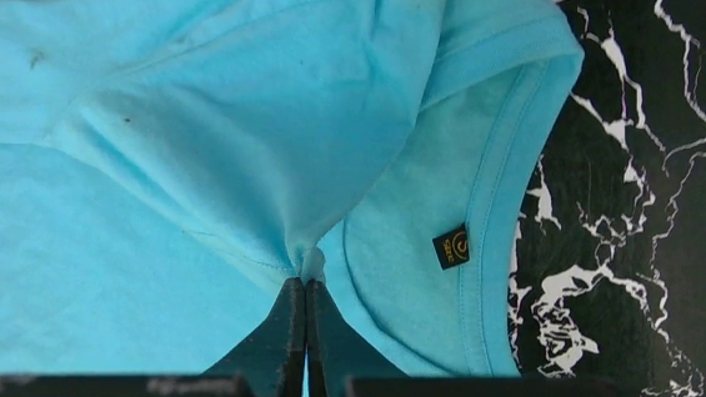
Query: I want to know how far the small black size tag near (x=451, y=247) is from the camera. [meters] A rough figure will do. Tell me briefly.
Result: The distance between the lens and the small black size tag near (x=451, y=247) is 0.23 m.
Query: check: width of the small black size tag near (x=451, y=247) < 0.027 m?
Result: yes
